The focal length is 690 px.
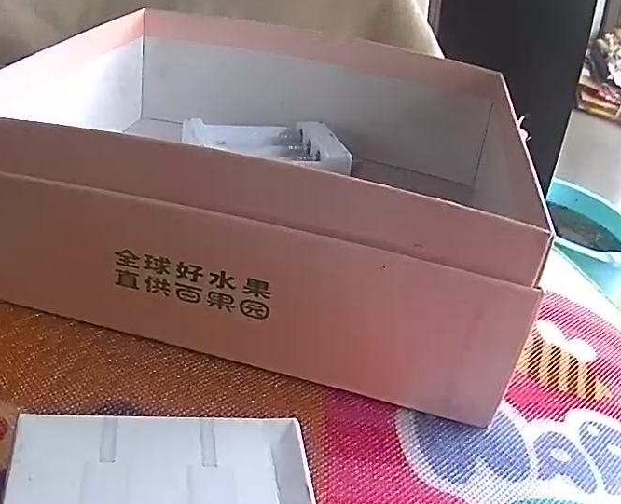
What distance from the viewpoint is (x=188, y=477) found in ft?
0.461

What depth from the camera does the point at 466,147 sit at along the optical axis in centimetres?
35.8

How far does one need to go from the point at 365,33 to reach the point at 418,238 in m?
0.316

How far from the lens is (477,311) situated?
0.618 ft

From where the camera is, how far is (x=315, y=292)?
0.640 ft

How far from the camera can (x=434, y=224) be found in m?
0.182

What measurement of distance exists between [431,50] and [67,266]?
1.090 ft

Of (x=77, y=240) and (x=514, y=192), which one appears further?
(x=514, y=192)

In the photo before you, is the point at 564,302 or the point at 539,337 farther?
the point at 564,302

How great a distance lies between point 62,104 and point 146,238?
0.129 meters

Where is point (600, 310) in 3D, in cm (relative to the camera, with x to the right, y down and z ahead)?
(13.7, 2.2, 30.6)

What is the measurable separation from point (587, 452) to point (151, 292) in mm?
148

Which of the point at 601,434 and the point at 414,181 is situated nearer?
the point at 601,434

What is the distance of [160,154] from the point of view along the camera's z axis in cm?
18.6

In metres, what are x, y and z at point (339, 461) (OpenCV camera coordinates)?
(0.009, 0.057, 0.185)

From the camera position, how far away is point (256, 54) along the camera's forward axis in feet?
1.178

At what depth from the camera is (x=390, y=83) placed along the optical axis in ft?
1.158
